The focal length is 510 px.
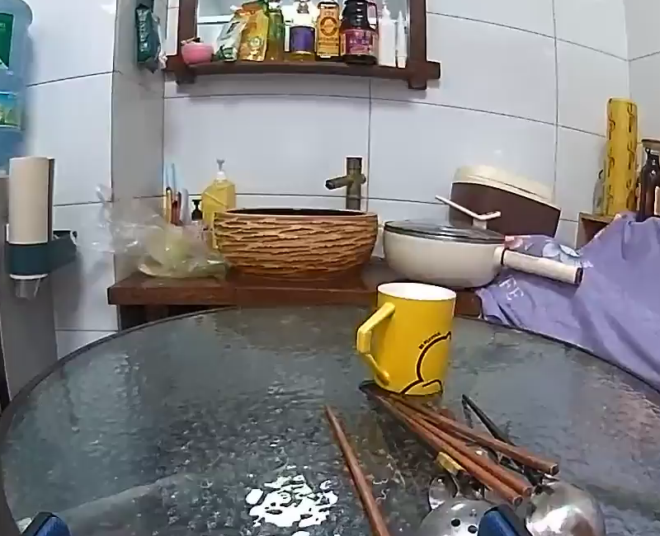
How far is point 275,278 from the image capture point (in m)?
1.08

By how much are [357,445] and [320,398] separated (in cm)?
10.0

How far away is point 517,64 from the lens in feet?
4.66

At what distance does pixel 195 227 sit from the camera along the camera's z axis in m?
1.29

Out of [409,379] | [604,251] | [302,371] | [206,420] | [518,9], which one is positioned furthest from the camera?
[518,9]

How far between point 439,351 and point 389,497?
0.694 feet

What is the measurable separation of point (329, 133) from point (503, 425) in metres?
1.13

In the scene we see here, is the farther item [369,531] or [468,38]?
[468,38]

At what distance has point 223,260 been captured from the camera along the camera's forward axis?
1.12m

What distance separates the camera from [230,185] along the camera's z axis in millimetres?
1382

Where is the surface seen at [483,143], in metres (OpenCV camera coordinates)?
(0.461, -0.386, 1.456)

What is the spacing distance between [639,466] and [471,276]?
0.70m

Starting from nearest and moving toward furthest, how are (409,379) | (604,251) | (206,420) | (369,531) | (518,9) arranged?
(369,531)
(206,420)
(409,379)
(604,251)
(518,9)

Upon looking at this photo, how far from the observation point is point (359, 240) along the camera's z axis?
1.11 m

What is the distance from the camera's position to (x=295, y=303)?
3.345 feet

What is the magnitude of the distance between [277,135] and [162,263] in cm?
57.3

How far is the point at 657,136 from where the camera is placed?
1296 millimetres

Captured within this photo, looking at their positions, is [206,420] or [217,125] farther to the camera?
[217,125]

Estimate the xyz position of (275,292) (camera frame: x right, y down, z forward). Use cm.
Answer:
(-10.8, 4.9, 101.8)

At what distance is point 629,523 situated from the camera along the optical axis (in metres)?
0.29

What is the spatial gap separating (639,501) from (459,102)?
131.0 cm

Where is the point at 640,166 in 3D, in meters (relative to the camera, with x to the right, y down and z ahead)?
(0.911, -0.339, 1.275)
